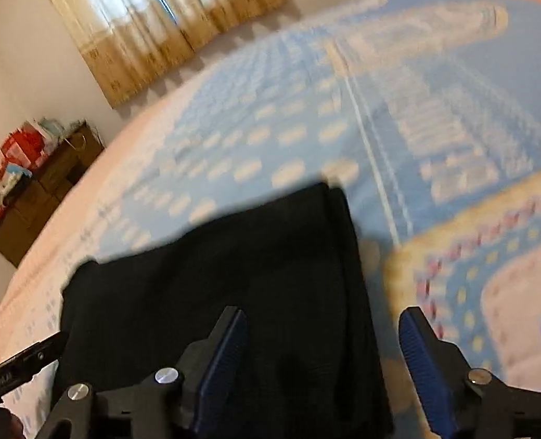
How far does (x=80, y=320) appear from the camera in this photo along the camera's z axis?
0.213m

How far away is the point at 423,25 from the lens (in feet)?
1.444

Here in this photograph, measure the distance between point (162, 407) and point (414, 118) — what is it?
27.2 centimetres

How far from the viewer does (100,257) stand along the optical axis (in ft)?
1.306

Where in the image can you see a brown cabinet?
(41, 205)

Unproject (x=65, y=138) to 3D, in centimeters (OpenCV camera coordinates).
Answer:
(-169.1, -65.5, 216.9)

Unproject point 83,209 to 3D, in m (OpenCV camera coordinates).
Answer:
(-0.451, -0.028, 0.676)

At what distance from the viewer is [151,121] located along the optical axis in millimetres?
1067

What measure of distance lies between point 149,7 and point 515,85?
247.6cm

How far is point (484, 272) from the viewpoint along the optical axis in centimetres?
13.7

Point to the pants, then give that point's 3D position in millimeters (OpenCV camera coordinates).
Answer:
[239, 288], at (-18, 38, 176)

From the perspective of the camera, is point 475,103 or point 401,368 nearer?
point 401,368

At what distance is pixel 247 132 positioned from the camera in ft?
1.358

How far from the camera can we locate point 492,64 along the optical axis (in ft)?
0.832

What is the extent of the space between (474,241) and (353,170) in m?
0.113

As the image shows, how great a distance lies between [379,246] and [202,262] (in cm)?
10.9

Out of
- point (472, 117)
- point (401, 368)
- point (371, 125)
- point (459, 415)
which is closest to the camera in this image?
point (459, 415)

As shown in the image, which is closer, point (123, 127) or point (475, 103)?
point (475, 103)

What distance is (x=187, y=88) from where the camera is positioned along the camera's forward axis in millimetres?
1207
